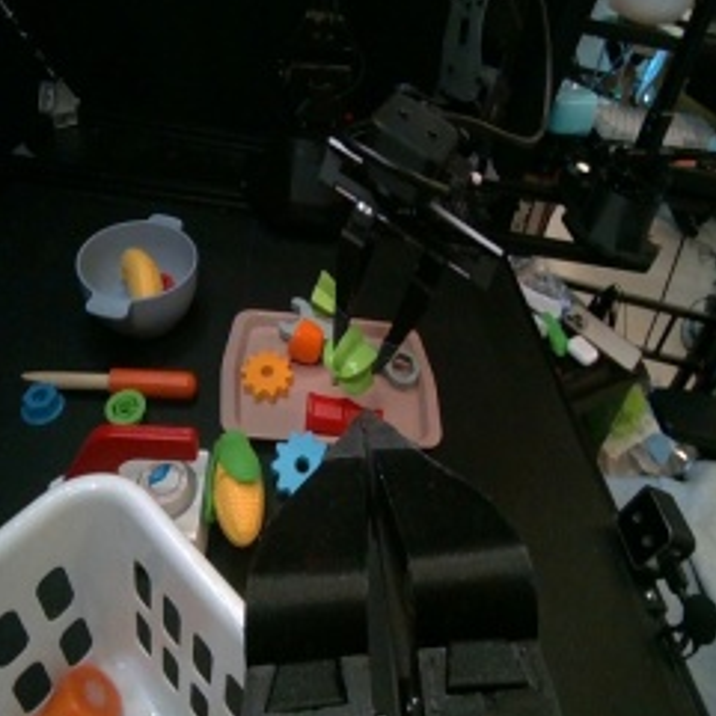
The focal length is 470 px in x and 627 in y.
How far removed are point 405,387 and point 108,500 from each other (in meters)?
0.313

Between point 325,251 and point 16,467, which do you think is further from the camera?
point 325,251

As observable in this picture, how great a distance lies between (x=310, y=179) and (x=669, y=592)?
0.528 meters

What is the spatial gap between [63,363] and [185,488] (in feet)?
0.658

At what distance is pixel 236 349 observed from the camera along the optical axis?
473 millimetres

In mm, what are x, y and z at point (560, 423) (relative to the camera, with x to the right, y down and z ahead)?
(220, 54, 506)

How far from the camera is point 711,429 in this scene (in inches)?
27.56

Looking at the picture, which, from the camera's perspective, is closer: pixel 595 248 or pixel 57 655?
pixel 57 655

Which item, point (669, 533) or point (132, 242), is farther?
point (132, 242)

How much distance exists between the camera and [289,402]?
17.83 inches

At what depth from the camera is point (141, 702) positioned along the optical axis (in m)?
0.283

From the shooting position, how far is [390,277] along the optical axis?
0.618 m

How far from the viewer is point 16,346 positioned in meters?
0.441

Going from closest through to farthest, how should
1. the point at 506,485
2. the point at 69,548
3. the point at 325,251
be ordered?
1. the point at 69,548
2. the point at 506,485
3. the point at 325,251

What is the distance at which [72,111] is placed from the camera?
730 millimetres

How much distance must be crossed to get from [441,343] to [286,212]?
24.5 cm

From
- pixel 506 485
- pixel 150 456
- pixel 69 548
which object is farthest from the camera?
pixel 506 485

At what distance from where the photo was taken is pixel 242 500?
1.104 feet

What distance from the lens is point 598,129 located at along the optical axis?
37.22 inches

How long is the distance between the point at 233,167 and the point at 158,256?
25.1cm

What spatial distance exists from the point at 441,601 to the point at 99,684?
11.18 inches

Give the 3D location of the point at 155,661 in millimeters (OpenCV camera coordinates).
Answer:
(-119, 134, 268)

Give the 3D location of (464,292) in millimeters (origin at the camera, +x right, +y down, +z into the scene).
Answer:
(143, -65, 625)
